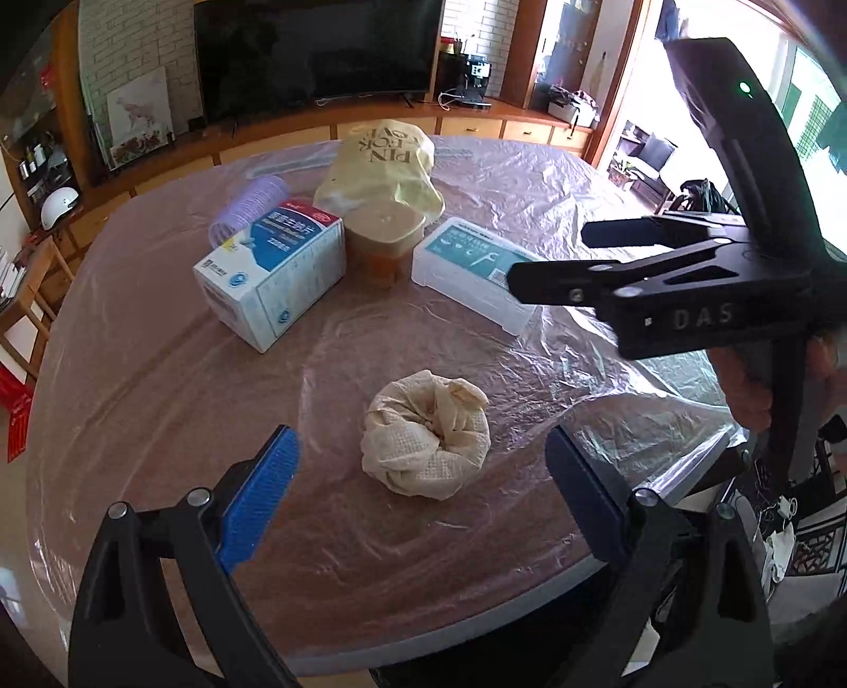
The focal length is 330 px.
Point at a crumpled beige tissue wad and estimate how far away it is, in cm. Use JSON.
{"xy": [426, 436], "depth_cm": 12.0}
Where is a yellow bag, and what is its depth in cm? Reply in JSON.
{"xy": [381, 164], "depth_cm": 20.7}
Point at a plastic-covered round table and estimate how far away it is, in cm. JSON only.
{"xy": [158, 397], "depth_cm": 13.5}
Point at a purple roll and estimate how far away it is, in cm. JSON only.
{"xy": [248, 207], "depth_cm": 18.8}
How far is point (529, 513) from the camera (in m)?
0.128
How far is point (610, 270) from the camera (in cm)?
9.2
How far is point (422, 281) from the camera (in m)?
0.198
